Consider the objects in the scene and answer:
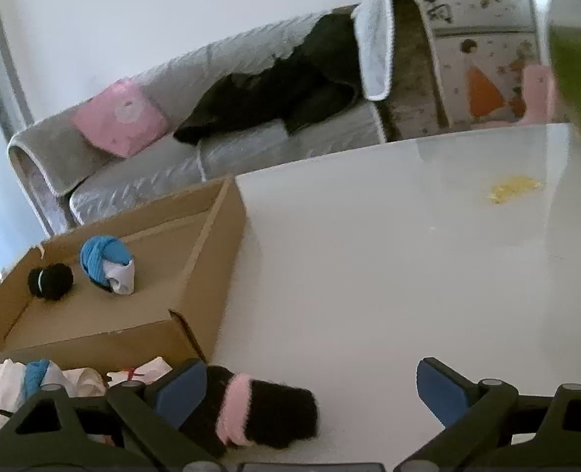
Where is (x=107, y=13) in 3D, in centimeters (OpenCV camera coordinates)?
(-93.3, -115.4, 144.8)

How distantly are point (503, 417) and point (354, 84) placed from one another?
109.7cm

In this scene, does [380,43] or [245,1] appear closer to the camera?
[380,43]

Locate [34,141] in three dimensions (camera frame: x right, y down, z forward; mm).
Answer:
(-994, -394, 1147)

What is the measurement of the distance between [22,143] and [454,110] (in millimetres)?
1614

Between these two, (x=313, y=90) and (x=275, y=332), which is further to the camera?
(x=313, y=90)

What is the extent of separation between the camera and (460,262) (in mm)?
237

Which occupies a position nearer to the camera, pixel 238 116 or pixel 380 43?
pixel 380 43

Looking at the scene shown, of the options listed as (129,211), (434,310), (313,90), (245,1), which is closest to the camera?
(434,310)

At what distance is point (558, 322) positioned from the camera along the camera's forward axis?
16.6 cm

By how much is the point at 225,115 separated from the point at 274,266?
0.98m

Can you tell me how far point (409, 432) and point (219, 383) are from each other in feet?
0.30

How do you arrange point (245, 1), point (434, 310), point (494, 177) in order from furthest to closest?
1. point (245, 1)
2. point (494, 177)
3. point (434, 310)

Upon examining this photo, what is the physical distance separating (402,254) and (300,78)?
98.1 centimetres

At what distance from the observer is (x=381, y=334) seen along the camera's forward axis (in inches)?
8.03

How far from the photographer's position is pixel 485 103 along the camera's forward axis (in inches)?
45.76

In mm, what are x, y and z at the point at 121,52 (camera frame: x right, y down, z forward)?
(-858, -949, 1561)

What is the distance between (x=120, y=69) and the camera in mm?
1604

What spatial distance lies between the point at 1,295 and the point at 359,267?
42.2cm

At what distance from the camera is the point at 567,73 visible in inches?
11.86

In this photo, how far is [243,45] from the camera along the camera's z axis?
57.43 inches

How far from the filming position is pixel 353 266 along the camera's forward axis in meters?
0.27

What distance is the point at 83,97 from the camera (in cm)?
166.7
